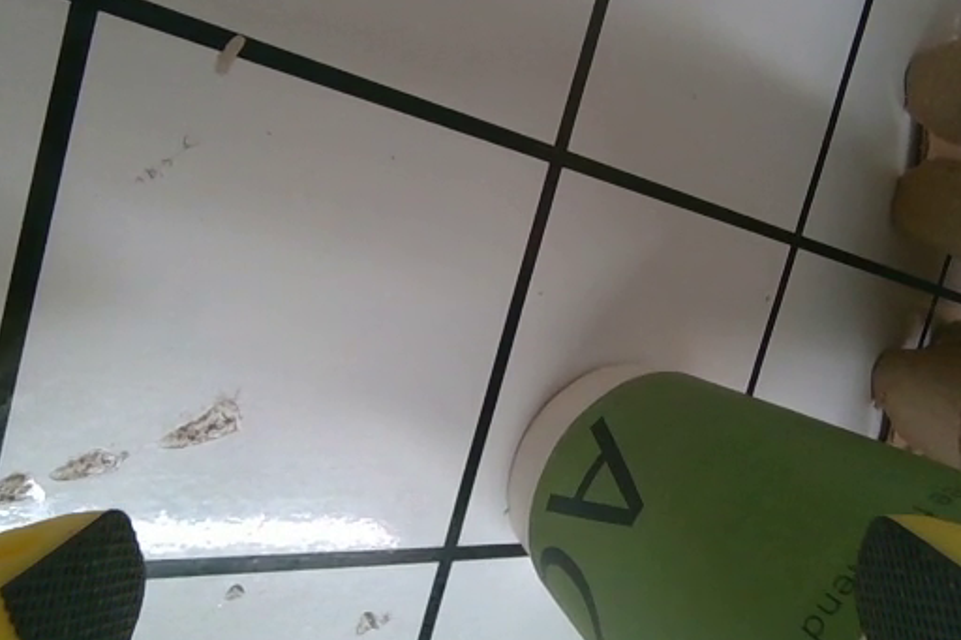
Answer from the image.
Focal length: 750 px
How big is the sideways gap from the hand to the green-sided paper cup at <693, 517>, and which way? No need to be exact. -> right by 0.04 m
Looking down the gripper's axis, how far ahead of the tips is the green-sided paper cup at <693, 517>? No need to be exact. -> 0.03 m
